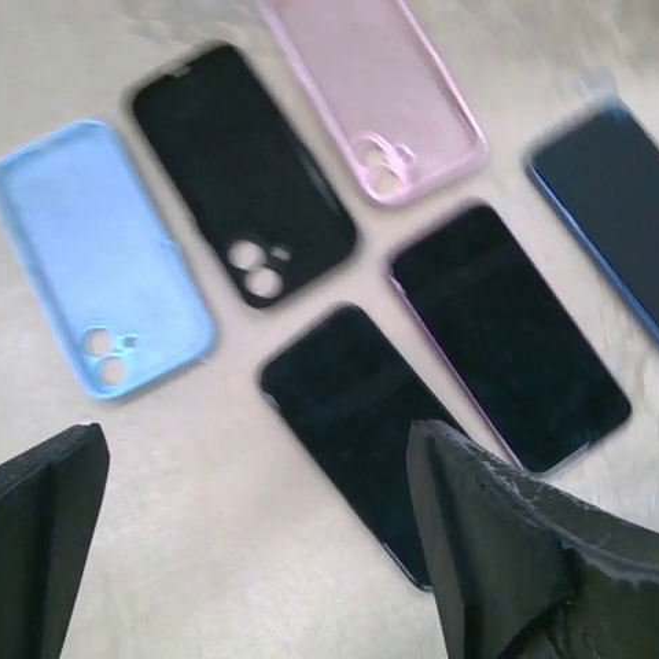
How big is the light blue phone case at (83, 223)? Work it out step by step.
Actual span ≈ 15.3 cm
Endpoints: (42, 139), (158, 377)
Span in the image = sqrt((158 - 42)^2 + (377 - 139)^2) = 265 px
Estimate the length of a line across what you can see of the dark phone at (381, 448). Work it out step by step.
Actual span ≈ 7.1 cm
Endpoints: (335, 485), (441, 403)
Span in the image = sqrt((441 - 335)^2 + (485 - 403)^2) = 134 px
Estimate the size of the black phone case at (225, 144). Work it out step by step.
Actual span ≈ 14.9 cm
Endpoints: (176, 67), (311, 279)
Span in the image = sqrt((311 - 176)^2 + (279 - 67)^2) = 251 px
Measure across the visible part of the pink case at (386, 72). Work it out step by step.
Actual span ≈ 7.7 cm
Endpoints: (319, 111), (431, 46)
Span in the image = sqrt((431 - 319)^2 + (111 - 46)^2) = 129 px
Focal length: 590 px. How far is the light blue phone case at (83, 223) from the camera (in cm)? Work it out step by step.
Distance from the camera = focal length * actual span / span in the image = 590 * 15.3 / 265 = 34.1 cm
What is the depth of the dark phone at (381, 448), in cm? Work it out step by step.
Distance from the camera = focal length * actual span / span in the image = 590 * 7.1 / 134 = 31.3 cm
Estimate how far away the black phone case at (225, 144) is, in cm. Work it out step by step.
Distance from the camera = focal length * actual span / span in the image = 590 * 14.9 / 251 = 35.0 cm
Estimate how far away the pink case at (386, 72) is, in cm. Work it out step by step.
Distance from the camera = focal length * actual span / span in the image = 590 * 7.7 / 129 = 35.2 cm
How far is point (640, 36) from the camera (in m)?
0.351
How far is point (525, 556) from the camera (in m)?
0.083
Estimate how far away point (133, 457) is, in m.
0.314
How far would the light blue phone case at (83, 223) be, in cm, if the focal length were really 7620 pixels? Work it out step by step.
Distance from the camera = focal length * actual span / span in the image = 7620 * 15.3 / 265 = 439.9 cm
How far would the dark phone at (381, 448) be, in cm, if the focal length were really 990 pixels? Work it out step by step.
Distance from the camera = focal length * actual span / span in the image = 990 * 7.1 / 134 = 52.5 cm
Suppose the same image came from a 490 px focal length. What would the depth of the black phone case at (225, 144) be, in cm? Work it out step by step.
Distance from the camera = focal length * actual span / span in the image = 490 * 14.9 / 251 = 29.1 cm
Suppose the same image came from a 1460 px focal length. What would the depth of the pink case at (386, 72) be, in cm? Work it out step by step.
Distance from the camera = focal length * actual span / span in the image = 1460 * 7.7 / 129 = 87.1 cm
